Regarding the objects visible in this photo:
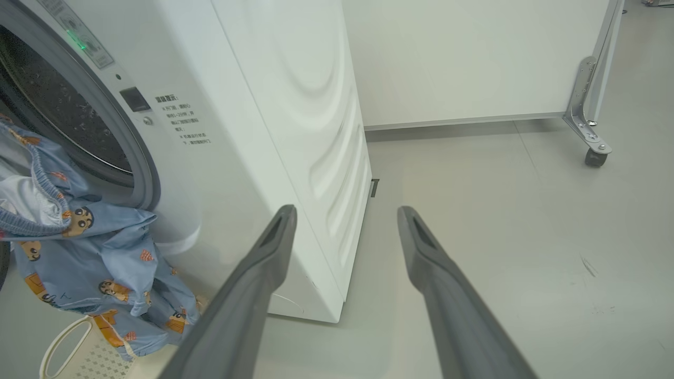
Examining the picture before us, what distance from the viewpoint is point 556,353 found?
0.378 meters

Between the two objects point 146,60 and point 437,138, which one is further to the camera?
point 437,138

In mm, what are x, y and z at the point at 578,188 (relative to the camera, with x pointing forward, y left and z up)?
(604, -590, -6)

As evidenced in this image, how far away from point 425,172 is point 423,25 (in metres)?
0.393

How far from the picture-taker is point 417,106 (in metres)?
0.796

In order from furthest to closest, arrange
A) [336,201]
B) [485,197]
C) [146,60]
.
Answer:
[485,197]
[336,201]
[146,60]

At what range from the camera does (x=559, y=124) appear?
2.643 feet

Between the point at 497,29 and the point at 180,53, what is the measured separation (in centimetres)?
74.3

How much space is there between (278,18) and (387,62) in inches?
20.28

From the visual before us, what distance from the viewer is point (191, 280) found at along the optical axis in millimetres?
469

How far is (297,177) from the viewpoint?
0.329 m

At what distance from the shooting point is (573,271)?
1.525 ft

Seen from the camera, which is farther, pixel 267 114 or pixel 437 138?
pixel 437 138

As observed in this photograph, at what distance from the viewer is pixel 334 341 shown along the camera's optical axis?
47.0 centimetres

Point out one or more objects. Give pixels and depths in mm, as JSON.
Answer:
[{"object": "white panel", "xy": [463, 58], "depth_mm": 686}, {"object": "caster", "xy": [595, 158], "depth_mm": 628}, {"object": "basket", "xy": [68, 341], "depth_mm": 430}]

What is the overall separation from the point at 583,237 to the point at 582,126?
36.1cm

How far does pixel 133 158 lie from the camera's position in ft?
0.942

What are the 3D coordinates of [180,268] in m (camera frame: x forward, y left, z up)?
(0.435, 0.261, -0.140)
